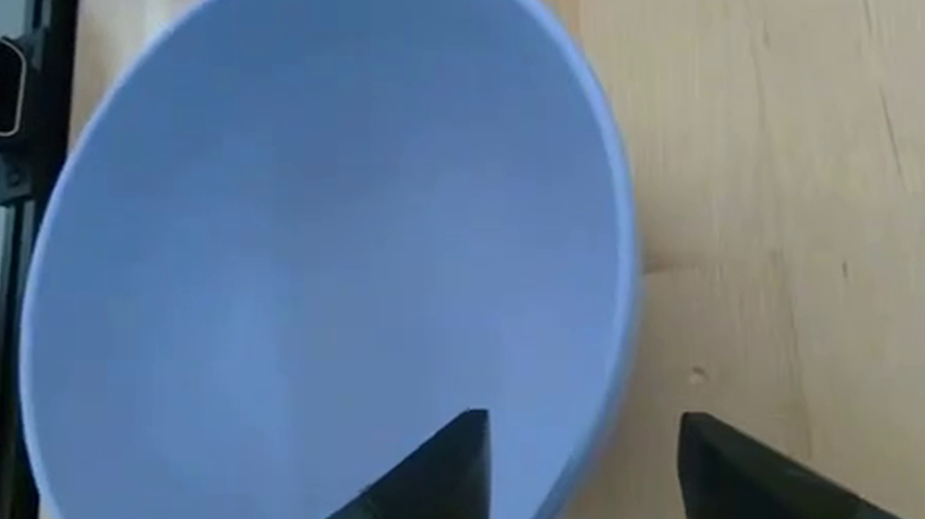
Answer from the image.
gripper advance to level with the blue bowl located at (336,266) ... 9.5 cm
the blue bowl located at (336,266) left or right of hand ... Left
